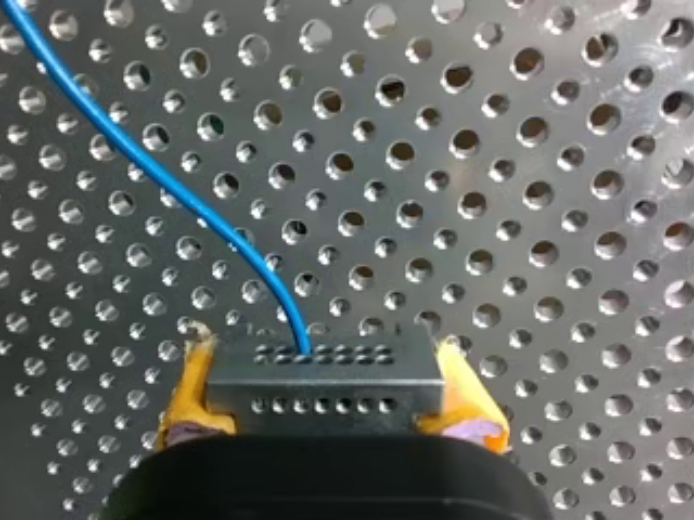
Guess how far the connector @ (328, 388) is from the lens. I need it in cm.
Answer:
10.9
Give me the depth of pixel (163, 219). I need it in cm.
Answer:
23.0
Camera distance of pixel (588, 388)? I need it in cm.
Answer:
23.5
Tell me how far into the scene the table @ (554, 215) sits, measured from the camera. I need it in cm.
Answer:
21.3
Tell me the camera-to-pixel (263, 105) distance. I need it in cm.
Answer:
21.2
